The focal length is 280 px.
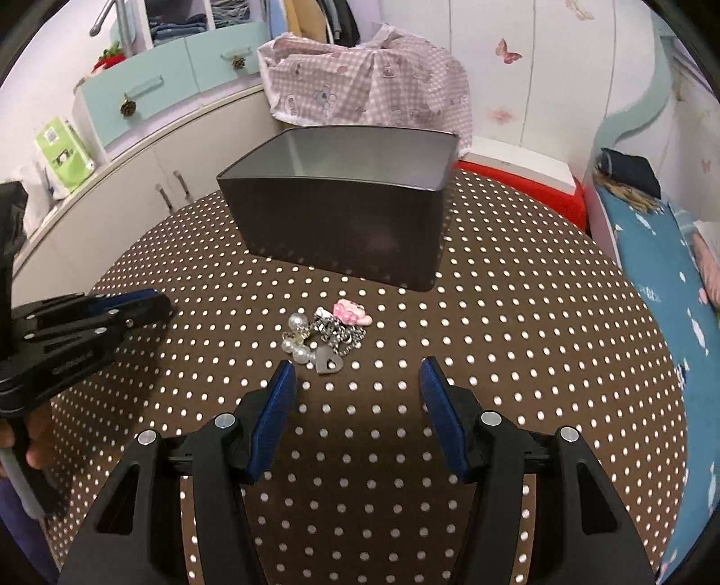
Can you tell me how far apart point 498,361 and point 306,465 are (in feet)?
0.358

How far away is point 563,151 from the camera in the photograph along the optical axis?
944 mm

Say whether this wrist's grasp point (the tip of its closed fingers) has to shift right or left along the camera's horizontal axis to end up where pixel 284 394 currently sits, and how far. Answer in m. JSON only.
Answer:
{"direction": "left", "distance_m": 0.029}

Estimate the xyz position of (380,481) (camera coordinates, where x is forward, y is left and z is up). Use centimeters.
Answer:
(10.2, -1.1, -7.9)

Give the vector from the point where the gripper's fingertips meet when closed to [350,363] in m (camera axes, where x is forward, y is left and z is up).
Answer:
(0.012, 0.003, 0.004)

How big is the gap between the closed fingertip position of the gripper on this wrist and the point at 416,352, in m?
0.034

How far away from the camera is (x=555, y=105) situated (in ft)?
2.626

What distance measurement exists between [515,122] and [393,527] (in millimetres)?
1536

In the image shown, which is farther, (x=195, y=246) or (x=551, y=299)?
(x=195, y=246)

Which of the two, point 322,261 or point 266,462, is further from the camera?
point 322,261

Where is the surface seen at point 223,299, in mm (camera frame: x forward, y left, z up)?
(180, 92, 1)

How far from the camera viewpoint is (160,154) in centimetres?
56.7

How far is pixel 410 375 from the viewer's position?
0.133 meters

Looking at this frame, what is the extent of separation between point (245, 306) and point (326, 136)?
0.134m

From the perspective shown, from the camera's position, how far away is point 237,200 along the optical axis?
0.163 metres

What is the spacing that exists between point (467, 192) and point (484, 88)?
127.6 cm

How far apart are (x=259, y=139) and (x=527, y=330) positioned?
1.031 m

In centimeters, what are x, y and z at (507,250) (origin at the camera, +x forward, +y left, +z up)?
(18.0, -11.1, 3.6)

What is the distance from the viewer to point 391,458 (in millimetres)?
108

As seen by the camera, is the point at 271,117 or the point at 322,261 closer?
the point at 322,261

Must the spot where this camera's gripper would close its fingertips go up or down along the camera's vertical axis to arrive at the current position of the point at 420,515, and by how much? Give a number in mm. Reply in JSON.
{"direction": "down", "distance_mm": 55}

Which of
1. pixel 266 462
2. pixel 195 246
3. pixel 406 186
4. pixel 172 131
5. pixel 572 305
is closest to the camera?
pixel 266 462

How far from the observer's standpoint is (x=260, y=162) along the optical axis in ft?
0.520

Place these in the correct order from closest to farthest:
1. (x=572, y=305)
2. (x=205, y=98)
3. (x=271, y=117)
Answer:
(x=572, y=305) < (x=205, y=98) < (x=271, y=117)

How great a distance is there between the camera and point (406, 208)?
124 millimetres

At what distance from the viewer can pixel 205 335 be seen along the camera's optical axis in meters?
0.161

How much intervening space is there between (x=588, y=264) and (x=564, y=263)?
2.8cm
